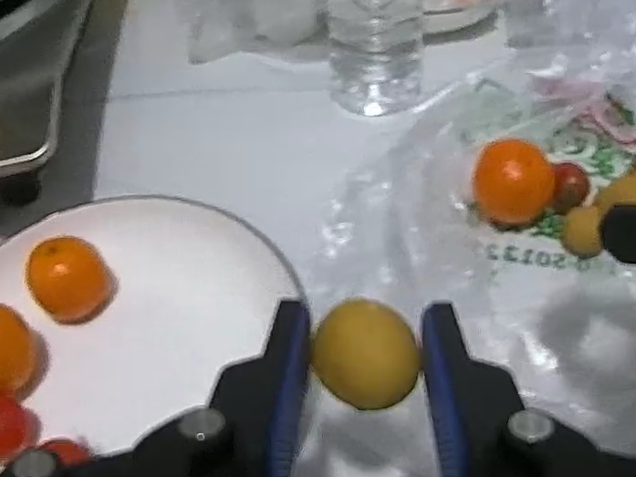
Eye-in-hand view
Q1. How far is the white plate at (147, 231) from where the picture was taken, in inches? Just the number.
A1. 10.2

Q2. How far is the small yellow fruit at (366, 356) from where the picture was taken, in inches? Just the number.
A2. 4.5

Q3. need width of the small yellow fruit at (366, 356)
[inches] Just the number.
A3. 1.0

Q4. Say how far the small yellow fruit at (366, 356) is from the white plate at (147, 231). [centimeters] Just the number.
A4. 18.1

